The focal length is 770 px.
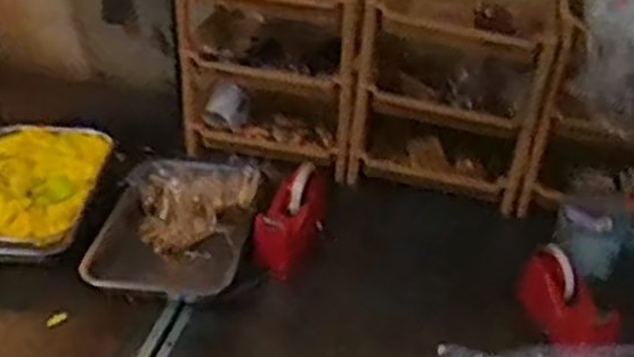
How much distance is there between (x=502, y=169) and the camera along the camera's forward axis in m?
1.406

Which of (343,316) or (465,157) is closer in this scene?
(343,316)

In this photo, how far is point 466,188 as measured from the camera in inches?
54.18

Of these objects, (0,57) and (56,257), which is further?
(0,57)

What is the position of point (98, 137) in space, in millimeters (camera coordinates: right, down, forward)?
(-382, -72, 1370)

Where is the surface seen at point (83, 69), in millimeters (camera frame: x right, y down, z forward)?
(-498, -235, 1674)

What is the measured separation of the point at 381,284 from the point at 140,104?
2.437 ft

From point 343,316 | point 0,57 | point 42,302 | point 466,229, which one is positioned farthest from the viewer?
point 0,57

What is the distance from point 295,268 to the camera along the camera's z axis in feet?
3.932

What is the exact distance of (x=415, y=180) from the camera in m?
1.381

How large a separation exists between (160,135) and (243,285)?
701 mm

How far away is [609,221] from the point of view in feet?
4.053

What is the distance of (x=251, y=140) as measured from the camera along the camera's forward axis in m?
1.435

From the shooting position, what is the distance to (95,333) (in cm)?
106.7

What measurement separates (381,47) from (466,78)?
0.167 m

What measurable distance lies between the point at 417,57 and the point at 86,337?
2.198 feet

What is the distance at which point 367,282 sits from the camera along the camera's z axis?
1256mm

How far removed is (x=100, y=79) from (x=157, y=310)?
74.8cm

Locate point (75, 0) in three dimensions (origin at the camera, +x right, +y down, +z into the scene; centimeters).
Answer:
(-47.9, -35.4, 155.4)

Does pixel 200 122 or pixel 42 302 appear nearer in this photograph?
pixel 42 302

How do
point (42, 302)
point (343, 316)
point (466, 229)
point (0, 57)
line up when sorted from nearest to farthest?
point (42, 302)
point (343, 316)
point (466, 229)
point (0, 57)

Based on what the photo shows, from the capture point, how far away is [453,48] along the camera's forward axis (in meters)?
1.240

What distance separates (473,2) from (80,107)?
0.909 metres
